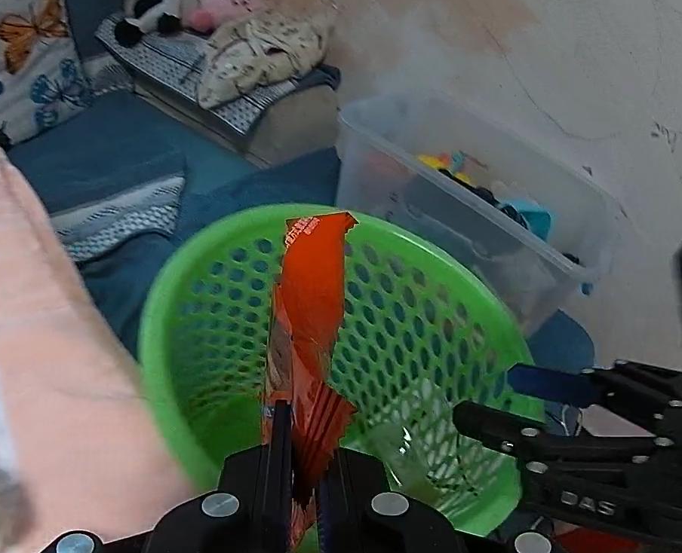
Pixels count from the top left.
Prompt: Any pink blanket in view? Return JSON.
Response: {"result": true}

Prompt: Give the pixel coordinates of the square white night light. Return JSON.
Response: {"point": null}

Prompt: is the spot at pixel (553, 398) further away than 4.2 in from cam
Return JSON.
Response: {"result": true}

